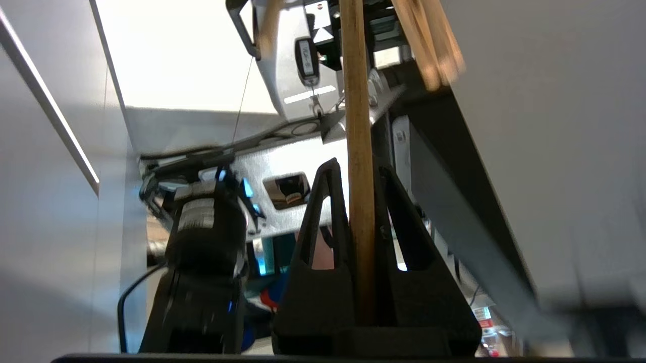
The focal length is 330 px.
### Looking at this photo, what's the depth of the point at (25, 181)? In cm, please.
Roughly 31.3 cm

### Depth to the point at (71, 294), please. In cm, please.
Roughly 39.9 cm

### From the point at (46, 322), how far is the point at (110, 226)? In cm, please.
Roughly 30.1 cm

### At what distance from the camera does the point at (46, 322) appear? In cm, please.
Roughly 33.5 cm

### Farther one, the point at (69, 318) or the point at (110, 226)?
The point at (110, 226)

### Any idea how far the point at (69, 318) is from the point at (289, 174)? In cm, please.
Roughly 32.1 cm

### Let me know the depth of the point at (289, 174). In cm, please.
Roughly 34.9 cm

